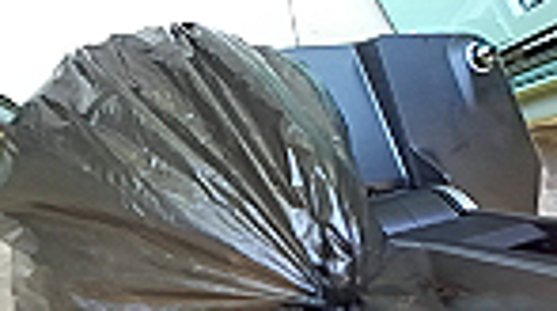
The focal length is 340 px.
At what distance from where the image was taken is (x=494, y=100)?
0.592m

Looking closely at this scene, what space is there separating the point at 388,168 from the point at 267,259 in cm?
44.4

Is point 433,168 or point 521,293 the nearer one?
point 521,293

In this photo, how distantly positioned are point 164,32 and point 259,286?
0.133 metres

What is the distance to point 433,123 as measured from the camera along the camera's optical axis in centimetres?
55.3

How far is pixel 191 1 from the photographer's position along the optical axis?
805mm

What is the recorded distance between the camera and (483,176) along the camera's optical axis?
0.551 m

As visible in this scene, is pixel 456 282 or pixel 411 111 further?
pixel 411 111

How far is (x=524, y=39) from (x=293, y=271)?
890mm

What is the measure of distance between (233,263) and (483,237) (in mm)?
273

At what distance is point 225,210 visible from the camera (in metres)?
0.142

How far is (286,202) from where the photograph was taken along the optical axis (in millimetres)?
143

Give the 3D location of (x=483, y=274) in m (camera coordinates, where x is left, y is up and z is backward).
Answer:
(-0.140, -0.082, -0.243)

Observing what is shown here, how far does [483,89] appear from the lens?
0.591 meters

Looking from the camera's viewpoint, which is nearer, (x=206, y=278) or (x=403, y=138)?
(x=206, y=278)

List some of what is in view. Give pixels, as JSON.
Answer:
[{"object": "trash bag", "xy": [157, 149]}]

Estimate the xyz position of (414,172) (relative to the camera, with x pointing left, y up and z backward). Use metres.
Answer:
(-0.204, -0.025, -0.525)

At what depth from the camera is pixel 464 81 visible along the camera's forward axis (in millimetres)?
585
